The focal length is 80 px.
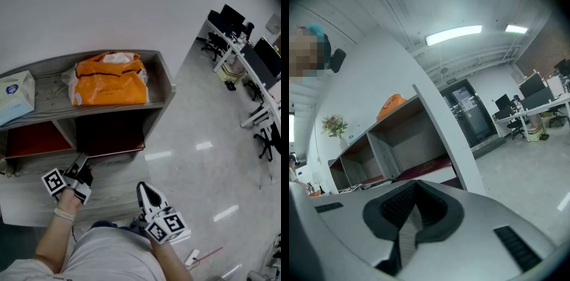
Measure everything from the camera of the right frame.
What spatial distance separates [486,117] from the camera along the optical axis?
8.894 feet

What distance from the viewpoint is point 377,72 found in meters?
0.418

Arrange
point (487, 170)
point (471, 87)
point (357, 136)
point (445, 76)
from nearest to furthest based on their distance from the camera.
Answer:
point (357, 136) < point (487, 170) < point (445, 76) < point (471, 87)

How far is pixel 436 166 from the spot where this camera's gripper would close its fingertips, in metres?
0.163

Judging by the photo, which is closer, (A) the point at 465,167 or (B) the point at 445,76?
(A) the point at 465,167

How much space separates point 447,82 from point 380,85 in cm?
245.6

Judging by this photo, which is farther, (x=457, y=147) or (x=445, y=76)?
(x=445, y=76)

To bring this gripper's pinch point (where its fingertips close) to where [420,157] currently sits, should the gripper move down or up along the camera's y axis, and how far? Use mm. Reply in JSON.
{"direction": "down", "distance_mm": 33}

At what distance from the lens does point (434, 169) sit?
9.42 inches

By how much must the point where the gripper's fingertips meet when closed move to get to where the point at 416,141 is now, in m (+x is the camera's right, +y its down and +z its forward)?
(-0.042, -0.047, 0.288)

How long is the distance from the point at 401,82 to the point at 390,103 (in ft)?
0.639

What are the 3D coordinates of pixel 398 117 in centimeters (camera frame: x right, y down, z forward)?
(-12.8, -9.6, 32.1)

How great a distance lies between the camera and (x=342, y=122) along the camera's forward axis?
1.319 feet

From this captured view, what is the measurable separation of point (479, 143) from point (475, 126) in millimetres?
643

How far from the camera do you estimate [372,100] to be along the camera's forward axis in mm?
425

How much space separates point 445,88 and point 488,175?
318.3cm

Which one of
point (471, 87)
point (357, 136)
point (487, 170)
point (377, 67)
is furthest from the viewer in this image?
point (471, 87)

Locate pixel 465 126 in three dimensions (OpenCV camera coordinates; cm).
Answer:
(134.0, -50.2, 293.7)

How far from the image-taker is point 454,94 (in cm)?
291.7

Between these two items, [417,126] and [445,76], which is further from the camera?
[445,76]

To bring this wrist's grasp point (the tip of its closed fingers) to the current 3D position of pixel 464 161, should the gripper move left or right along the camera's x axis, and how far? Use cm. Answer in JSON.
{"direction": "right", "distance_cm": 18.1}

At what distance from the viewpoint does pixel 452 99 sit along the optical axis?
2.953 meters

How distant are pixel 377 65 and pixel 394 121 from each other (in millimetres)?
538

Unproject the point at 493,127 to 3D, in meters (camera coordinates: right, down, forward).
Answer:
(2.341, -0.450, 2.683)

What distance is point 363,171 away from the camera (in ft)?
1.457

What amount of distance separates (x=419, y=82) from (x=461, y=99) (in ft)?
10.066

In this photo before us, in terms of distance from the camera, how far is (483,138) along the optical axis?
9.206ft
